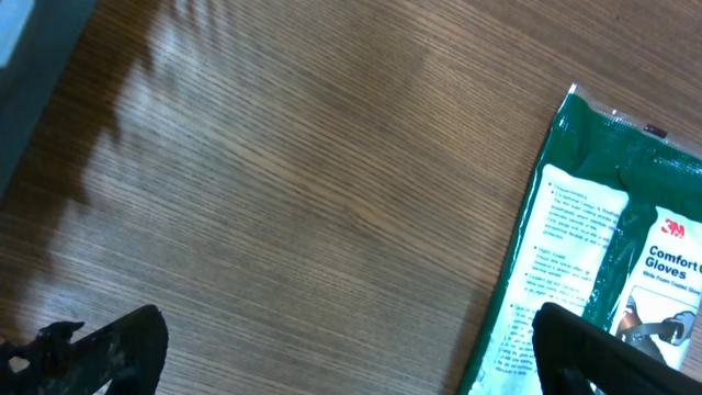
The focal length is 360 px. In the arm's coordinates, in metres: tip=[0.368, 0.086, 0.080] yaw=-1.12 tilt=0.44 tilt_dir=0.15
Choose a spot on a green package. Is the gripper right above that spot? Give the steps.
Green package: at (603, 258)
Going straight down, the gripper lands at: (325, 255)
Offset right in the image ≈ 0.159 m
Offset up in the image ≈ -0.004 m
Image right, in the arm's axes = (cos(yaw), sin(yaw)) = (cos(-1.12), sin(-1.12)) = (0.436, -0.900)
Image up, in the arm's axes = (-sin(yaw), cos(yaw)) = (0.900, 0.436)
Move = offset right · image right + offset up · image up = 0.159 · (0.436, -0.900) + (-0.004) · (0.900, 0.436) = (0.066, -0.145) m
New position = tip + move = (0.368, 0.086) + (0.066, -0.145) = (0.434, -0.059) m
Distance to move = √(0.066² + (-0.145)²) = 0.159 m
Lined up (within 0.02 m)? 0.159 ≥ 0.02, so no
